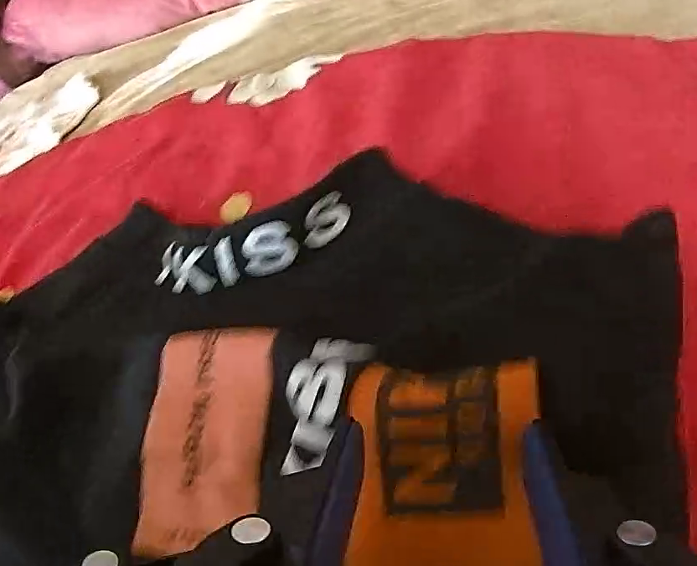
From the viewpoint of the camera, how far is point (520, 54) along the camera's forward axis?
273 millimetres

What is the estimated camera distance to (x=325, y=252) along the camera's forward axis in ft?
0.647

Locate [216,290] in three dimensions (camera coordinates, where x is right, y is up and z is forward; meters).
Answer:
(-0.054, -0.003, 0.207)

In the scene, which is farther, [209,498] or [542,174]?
[542,174]

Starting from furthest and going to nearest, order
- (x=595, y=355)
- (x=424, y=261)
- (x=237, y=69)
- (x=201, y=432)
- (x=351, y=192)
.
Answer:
(x=237, y=69) > (x=351, y=192) > (x=424, y=261) > (x=201, y=432) > (x=595, y=355)

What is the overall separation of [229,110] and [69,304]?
162 mm

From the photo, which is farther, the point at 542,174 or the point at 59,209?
the point at 59,209

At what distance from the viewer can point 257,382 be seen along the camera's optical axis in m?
0.157

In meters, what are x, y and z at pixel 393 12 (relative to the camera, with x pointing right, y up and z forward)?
(0.031, 0.241, 0.415)

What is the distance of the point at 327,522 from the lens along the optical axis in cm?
8.6

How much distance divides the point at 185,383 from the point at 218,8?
1.807 ft

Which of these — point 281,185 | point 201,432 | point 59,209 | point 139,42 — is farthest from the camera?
point 139,42

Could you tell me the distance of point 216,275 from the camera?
20.7cm

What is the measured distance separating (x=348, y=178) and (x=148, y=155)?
7.28 inches

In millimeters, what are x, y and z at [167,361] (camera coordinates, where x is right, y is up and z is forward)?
(-63, -26, 169)

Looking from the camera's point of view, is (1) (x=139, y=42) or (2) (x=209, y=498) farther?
(1) (x=139, y=42)

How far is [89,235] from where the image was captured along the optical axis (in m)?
0.289

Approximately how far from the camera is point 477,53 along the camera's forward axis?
280mm

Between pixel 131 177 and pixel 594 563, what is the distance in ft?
1.071

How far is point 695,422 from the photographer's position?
12.8 centimetres

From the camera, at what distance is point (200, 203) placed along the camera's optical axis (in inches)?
10.77

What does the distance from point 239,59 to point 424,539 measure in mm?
435

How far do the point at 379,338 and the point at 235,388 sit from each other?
0.160ft
